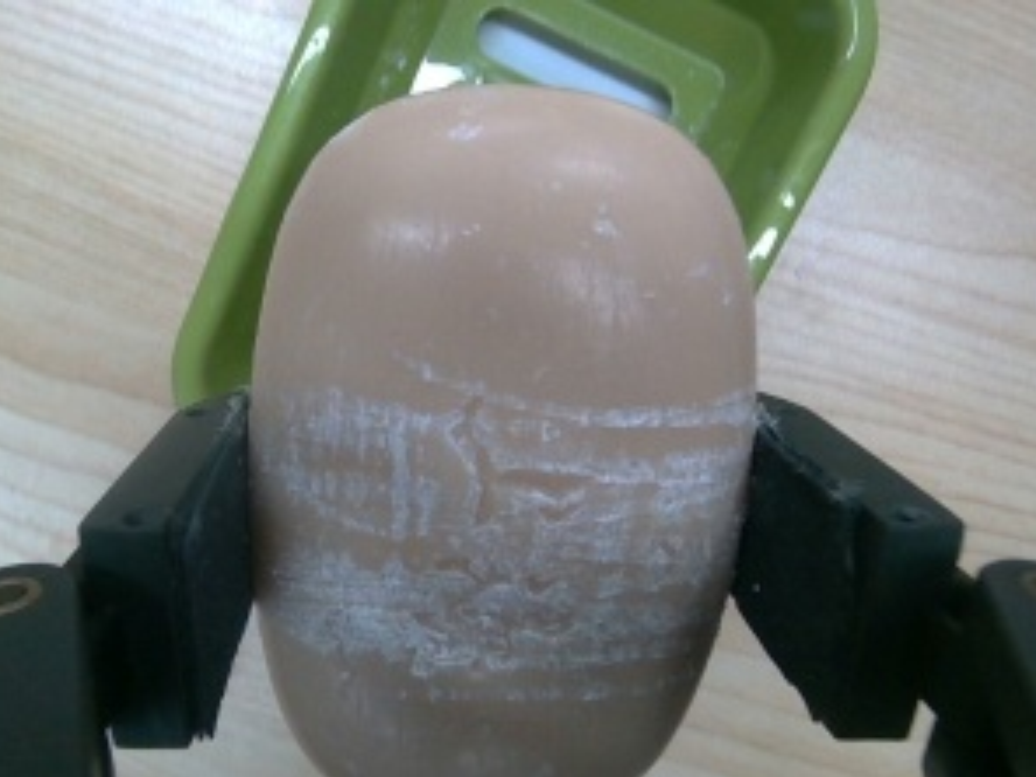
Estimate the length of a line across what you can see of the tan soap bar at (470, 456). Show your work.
Actual size ≈ 5.3 cm
Edge pixels: (253, 456), (747, 456)
Size in pixels = 747 - 253 = 494 px
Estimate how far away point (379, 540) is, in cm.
7.7
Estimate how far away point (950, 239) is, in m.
0.165
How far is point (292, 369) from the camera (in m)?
0.077
